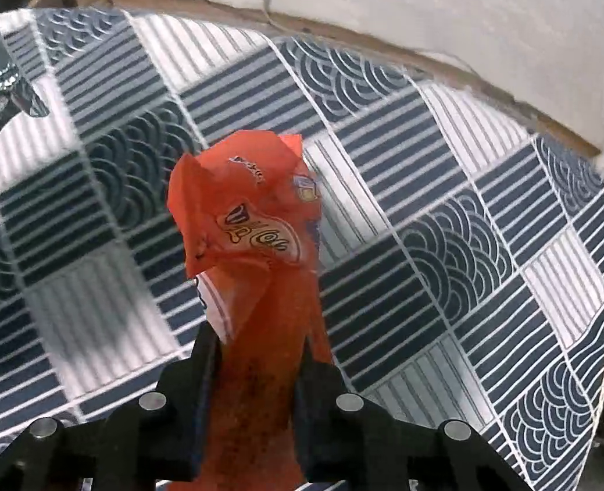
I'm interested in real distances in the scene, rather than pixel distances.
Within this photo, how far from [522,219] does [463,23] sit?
0.61 meters

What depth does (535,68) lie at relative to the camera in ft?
2.08

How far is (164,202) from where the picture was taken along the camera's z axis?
202mm

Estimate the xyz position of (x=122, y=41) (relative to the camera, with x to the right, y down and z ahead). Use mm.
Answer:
(-128, -155, 212)

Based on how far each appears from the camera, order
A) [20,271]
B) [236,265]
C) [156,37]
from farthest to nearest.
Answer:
[156,37], [20,271], [236,265]

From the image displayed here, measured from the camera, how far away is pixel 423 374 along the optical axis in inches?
7.92

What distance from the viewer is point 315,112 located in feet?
0.75

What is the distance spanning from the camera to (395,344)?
0.20 metres

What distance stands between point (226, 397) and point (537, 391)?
226mm

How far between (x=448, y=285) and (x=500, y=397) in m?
0.09

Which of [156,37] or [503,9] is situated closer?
[156,37]

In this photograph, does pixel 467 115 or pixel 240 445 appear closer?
pixel 240 445

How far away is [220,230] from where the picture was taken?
0.356ft

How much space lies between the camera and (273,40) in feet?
0.75

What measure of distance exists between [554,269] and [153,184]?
29.1cm

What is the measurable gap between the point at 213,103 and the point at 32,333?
7.34 inches

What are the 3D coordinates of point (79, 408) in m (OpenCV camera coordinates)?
(-0.121, 0.093, 0.157)

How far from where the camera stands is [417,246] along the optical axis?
220mm

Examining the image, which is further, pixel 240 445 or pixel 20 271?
pixel 20 271

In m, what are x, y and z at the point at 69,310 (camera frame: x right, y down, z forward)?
(-0.133, 0.038, 0.173)

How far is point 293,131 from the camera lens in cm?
22.4

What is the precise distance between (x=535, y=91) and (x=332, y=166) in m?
0.81

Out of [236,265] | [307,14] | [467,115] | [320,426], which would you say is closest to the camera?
[320,426]
